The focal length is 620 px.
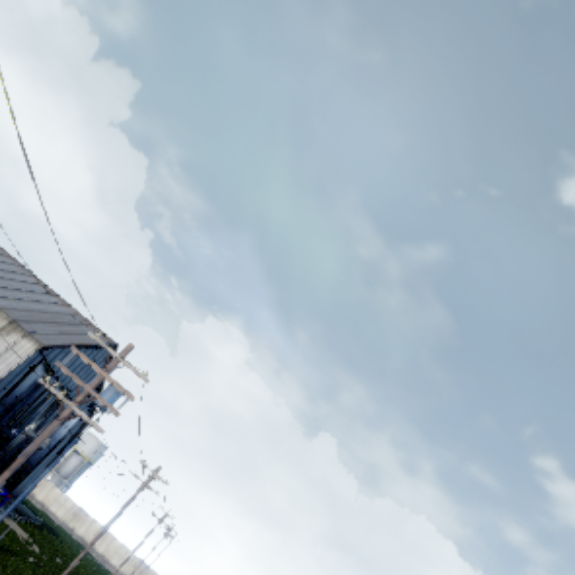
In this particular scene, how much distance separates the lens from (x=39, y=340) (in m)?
44.8

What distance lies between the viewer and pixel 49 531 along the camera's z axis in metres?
62.4

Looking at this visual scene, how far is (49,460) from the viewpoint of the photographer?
62.5 m

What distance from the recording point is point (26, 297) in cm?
5140

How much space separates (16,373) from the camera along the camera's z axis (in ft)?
145

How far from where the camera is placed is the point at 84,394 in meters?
17.5

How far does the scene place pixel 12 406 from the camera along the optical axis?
158 feet

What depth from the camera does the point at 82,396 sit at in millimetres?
17502

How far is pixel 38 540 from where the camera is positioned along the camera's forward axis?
49101 mm
